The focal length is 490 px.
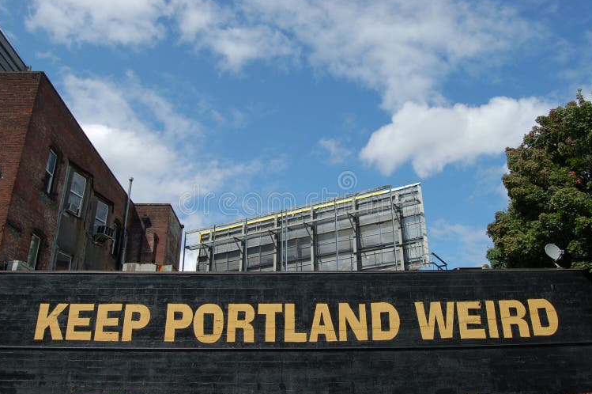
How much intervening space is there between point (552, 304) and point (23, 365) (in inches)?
583

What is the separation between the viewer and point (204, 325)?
13.6m

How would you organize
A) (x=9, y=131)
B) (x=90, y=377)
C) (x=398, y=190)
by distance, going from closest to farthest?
(x=90, y=377) → (x=9, y=131) → (x=398, y=190)

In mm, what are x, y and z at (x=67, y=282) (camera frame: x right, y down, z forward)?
(-6593, 2453, 14060)

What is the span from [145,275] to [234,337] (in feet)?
10.4

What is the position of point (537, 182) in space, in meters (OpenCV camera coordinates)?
(8.70, -0.53, 17.48)

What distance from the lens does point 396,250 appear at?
75.4ft

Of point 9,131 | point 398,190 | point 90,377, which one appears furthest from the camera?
point 398,190

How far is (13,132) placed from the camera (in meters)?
15.5

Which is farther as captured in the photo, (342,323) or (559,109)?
(559,109)

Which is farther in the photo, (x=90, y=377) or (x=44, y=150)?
(x=44, y=150)

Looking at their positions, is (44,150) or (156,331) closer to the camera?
(156,331)

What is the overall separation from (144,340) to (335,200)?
1413 cm

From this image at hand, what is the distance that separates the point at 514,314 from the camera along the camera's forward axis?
543 inches

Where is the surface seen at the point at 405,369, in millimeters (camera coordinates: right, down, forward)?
(2970, 4669, 13151)

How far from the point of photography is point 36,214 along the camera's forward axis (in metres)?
16.1

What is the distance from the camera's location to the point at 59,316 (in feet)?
45.0

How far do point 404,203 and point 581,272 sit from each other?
1033 centimetres

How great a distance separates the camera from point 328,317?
13702 millimetres

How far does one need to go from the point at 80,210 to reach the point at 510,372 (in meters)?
16.3

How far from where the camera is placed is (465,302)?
45.5 feet

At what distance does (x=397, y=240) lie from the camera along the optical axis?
23236 mm

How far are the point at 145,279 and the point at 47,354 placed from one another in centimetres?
317
